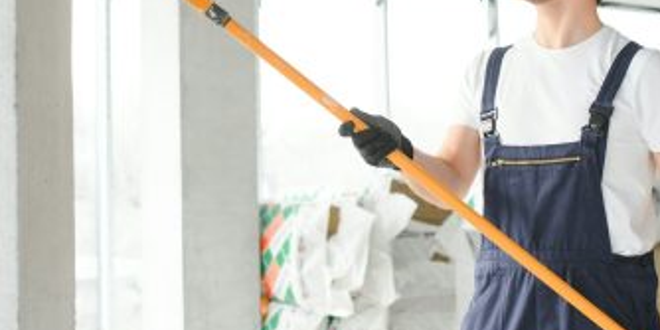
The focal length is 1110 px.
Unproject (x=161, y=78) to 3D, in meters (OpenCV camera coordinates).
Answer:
(-0.84, -0.43, 5.48)

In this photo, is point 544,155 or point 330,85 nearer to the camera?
point 544,155

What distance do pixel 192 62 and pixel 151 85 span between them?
318 mm

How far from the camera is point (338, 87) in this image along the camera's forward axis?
26.9ft

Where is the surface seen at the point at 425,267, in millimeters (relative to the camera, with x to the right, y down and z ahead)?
(494, 531, 5761)

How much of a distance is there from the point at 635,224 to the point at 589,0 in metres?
0.43

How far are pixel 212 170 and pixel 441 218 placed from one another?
1268 mm

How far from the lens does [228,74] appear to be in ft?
17.9

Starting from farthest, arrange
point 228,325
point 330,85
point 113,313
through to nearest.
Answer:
1. point 330,85
2. point 113,313
3. point 228,325

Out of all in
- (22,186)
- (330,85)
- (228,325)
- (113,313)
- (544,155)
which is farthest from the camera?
(330,85)

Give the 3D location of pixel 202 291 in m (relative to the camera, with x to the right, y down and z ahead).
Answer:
(-0.62, 0.62, 5.38)

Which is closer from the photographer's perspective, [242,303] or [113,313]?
[242,303]

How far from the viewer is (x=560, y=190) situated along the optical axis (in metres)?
1.91

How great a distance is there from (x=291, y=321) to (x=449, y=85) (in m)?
3.83

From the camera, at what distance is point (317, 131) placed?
28.6ft

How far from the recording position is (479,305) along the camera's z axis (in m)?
1.97

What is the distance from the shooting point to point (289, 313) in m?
5.43

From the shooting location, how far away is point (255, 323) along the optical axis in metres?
5.48

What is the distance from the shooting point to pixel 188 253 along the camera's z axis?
5343 mm

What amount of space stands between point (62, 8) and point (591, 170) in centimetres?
92

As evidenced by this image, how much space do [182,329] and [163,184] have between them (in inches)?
28.1

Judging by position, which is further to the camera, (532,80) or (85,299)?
(85,299)

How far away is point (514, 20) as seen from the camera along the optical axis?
912cm
